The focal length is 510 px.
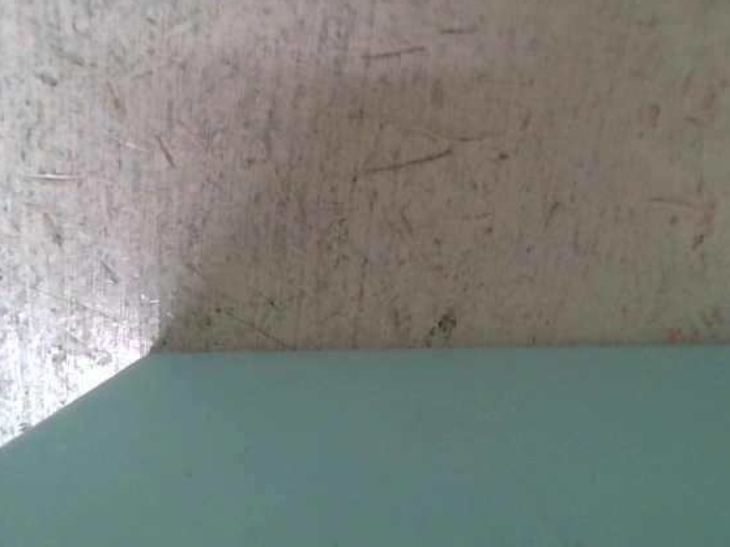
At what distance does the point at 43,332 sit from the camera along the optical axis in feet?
0.324

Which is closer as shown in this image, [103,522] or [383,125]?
[103,522]

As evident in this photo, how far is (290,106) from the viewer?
3.37 inches

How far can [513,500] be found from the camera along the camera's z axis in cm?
4.5

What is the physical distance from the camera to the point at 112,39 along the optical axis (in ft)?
0.273

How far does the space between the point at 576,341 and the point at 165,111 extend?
8.5 centimetres

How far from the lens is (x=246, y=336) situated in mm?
98

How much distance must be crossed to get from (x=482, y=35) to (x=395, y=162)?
0.024m

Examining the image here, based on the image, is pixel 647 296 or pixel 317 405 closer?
pixel 317 405

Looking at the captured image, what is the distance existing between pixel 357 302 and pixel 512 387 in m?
0.033

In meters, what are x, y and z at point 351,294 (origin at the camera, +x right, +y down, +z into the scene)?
(-0.002, 0.004, 0.094)

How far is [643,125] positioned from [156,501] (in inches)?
3.48

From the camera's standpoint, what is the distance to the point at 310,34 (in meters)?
0.082

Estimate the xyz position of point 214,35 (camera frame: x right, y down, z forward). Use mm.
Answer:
(-25, -40, 83)

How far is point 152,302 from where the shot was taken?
0.096m

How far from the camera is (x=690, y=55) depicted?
81 millimetres

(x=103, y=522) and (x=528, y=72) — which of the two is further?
(x=528, y=72)

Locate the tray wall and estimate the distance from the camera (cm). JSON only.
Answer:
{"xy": [389, 474], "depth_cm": 4.9}
